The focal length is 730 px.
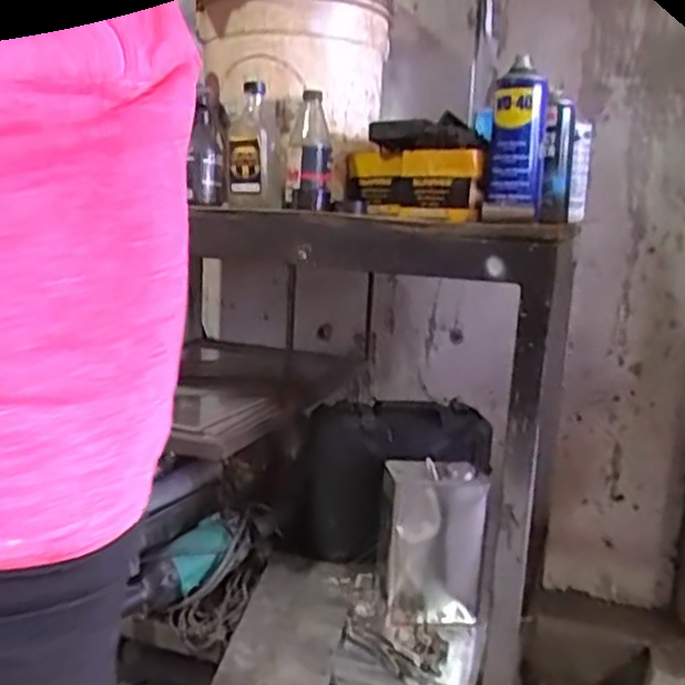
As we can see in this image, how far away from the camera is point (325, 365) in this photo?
78.71 inches

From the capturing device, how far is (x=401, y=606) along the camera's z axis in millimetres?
1205

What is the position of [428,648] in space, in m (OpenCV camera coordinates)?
(0.128, 0.456, 1.087)

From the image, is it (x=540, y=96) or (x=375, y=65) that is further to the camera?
(x=375, y=65)

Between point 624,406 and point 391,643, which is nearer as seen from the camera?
point 391,643

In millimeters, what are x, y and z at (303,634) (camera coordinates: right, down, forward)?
(-59, 438, 1096)

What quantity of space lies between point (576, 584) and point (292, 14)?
152.8 centimetres

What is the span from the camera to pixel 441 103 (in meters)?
1.319

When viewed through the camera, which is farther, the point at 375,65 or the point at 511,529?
the point at 375,65

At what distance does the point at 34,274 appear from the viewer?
161 millimetres

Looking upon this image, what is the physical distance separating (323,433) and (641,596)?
0.975 m

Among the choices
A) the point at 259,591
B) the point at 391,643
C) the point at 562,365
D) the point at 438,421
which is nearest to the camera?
the point at 391,643

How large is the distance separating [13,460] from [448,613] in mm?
1124

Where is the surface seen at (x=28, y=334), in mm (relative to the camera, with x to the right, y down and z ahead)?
(-69, -2, 159)

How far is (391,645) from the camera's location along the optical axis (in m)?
1.070

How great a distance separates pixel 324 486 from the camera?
130.1 centimetres

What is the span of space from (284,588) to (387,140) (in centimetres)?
73.1

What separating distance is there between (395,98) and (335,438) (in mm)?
648

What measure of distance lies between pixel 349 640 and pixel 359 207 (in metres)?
0.641

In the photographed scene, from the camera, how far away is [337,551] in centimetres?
126.6

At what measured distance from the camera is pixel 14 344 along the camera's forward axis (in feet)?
0.517

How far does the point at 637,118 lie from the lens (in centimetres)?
167.1

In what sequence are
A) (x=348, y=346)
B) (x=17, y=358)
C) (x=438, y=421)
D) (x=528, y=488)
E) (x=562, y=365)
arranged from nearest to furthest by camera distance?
(x=17, y=358) → (x=528, y=488) → (x=438, y=421) → (x=562, y=365) → (x=348, y=346)
